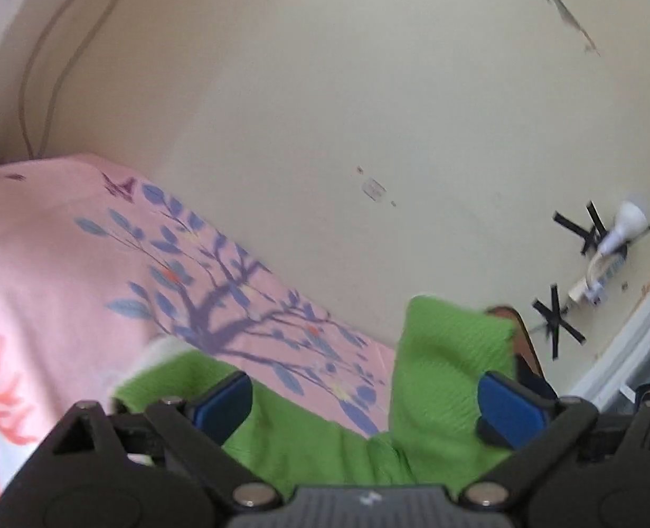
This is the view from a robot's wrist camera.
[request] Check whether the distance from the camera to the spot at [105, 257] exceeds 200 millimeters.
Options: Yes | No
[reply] Yes
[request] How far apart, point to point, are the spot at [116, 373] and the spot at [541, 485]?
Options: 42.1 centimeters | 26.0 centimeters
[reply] 26.0 centimeters
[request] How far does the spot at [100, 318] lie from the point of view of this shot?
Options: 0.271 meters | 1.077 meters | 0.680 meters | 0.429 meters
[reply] 0.271 meters
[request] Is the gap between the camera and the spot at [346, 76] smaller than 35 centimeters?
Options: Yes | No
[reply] No
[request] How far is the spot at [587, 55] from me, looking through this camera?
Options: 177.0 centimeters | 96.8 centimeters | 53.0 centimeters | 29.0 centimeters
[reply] 53.0 centimeters
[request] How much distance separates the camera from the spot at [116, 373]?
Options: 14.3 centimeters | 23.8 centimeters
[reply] 23.8 centimeters
